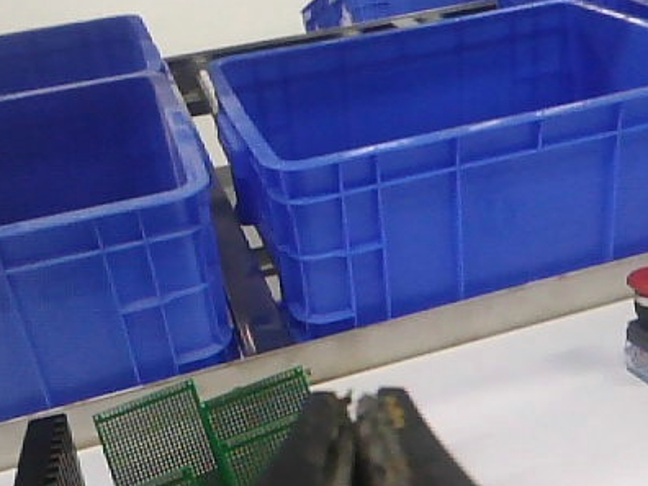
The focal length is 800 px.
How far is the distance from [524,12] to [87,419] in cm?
63.7

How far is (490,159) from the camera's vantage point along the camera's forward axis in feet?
2.009

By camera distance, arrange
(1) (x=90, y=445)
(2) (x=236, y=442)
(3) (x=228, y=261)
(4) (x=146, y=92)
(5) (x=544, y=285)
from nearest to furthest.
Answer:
(2) (x=236, y=442) < (1) (x=90, y=445) < (5) (x=544, y=285) < (3) (x=228, y=261) < (4) (x=146, y=92)

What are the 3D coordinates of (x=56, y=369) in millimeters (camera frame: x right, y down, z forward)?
(-194, 92, 591)

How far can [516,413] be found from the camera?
1.825 ft

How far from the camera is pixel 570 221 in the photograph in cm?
66.4

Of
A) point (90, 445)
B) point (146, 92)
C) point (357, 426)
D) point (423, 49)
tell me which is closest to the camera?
point (357, 426)

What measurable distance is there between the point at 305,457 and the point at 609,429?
47.2cm

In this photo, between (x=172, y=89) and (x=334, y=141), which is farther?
(x=334, y=141)

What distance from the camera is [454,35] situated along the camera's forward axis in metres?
0.893

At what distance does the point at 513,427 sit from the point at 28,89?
2.705ft

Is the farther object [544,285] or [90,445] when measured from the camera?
[544,285]

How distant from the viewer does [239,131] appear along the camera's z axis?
651 millimetres

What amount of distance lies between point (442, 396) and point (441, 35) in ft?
1.497

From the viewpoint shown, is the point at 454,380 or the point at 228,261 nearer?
the point at 454,380

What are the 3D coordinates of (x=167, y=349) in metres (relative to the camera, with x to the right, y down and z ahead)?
(-0.118, 0.080, 0.609)

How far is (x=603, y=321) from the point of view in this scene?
658mm

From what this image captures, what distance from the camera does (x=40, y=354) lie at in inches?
22.92

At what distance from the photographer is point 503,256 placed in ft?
2.166

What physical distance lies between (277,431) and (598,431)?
0.238m

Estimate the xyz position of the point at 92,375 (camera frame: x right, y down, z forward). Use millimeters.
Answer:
(-172, 99, 602)

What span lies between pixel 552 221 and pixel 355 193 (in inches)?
7.06

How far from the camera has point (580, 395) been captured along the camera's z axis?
0.565m
